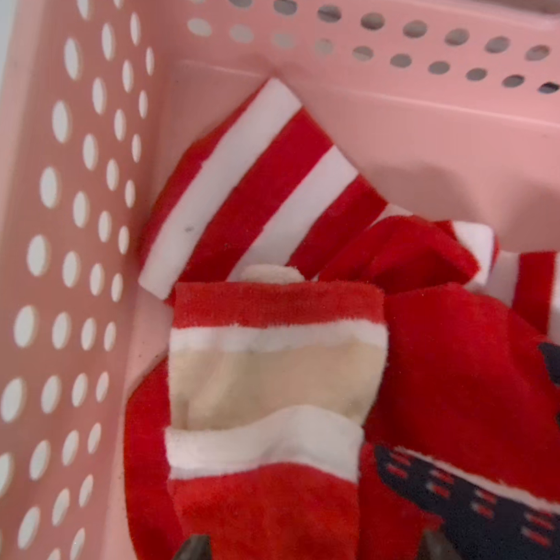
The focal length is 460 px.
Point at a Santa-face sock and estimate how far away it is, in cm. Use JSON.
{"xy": [278, 353], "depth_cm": 12.8}
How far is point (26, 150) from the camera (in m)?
0.097
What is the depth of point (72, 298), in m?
0.122
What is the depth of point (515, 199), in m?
0.192
